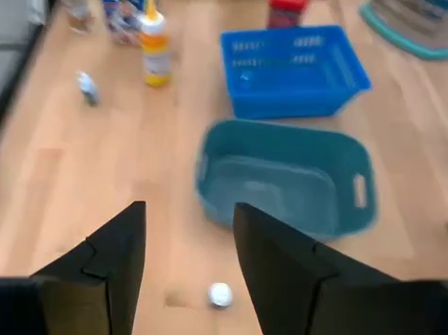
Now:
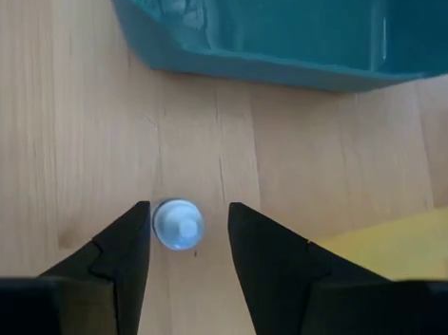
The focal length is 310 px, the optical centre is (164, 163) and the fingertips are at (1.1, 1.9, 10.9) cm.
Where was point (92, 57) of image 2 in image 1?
[188, 217]
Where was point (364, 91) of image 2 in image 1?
[326, 242]
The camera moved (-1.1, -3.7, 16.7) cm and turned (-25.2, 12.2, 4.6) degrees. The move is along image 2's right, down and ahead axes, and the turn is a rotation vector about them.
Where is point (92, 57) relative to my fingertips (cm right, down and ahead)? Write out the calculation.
Same point in image 1: (188, 217)
Lens distortion: small
Corrected for the turn = (188, 217) rotated by (25.2, -12.2, -4.6) degrees = (119, 78)
Disparity in x = 119 - 92 = 27 px
Pixels from centre = 119 - 164 = -45 px
Depth = (focal length * move right - pixels from centre * move ahead) / disparity = (310 * (-1.1) - (-45) * 16.7) / 27 = (-341 - (-751.5)) / 27 = 410.5 / 27 = 15.2 cm
Right of the camera = (x - centre x) * depth / focal length = (92 - 164) * 15.2 / 310 = -3.5 cm
Down from the camera = (y - centre y) * depth / focal length = (57 - 163) * 15.2 / 310 = -5.2 cm
From the fingertips = (right, down, depth) - fingertips = (-3.5, -5.2, 15.2) - (1.1, 1.9, 10.9) = (-4.6, -7.1, 4.3) cm
Between the fingers? no
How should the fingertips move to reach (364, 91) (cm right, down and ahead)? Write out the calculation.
Same point in image 1: (326, 242)
Lens distortion: small
Corrected for the turn = (326, 242) rotated by (25.2, -12.2, -4.6) degrees = (248, 92)
Disparity in x = 248 - 364 = -116 px
Pixels from centre = 248 - 164 = 84 px
Depth = (focal length * move right - pixels from centre * move ahead) / disparity = (310 * (-1.1) - 84 * 16.7) / (-116) = (-341 - 1402.8) / (-116) = -1743.8 / (-116) = 15.0 cm
Right of the camera = (x - centre x) * depth / focal length = (364 - 164) * 15.0 / 310 = 9.7 cm
Down from the camera = (y - centre y) * depth / focal length = (91 - 163) * 15.0 / 310 = -3.5 cm
From the fingertips = (right, down, depth) - fingertips = (9.7, -3.5, 15.0) - (1.1, 1.9, 10.9) = (8.6, -5.4, 4.1) cm
Between the fingers? no
